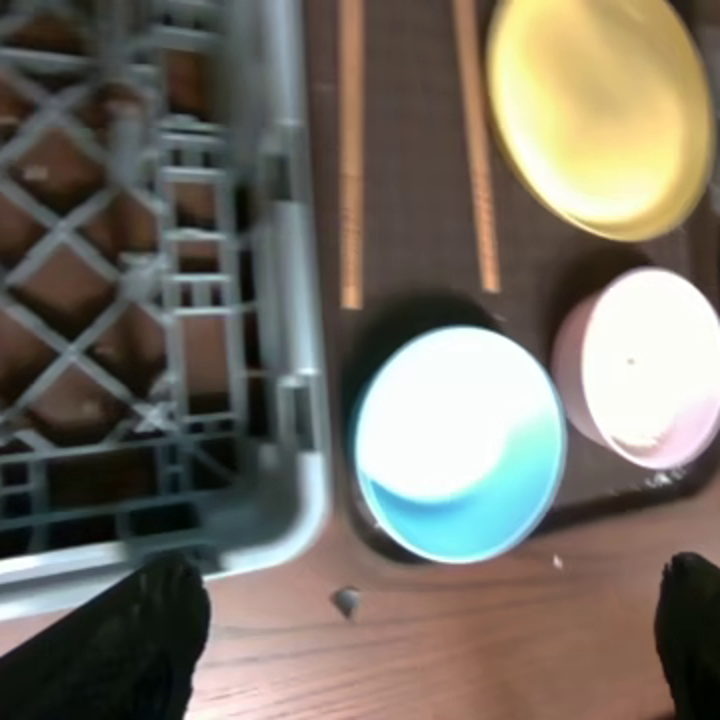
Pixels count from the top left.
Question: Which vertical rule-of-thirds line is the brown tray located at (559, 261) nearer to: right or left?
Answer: right

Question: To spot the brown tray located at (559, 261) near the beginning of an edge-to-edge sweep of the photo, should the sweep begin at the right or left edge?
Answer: right

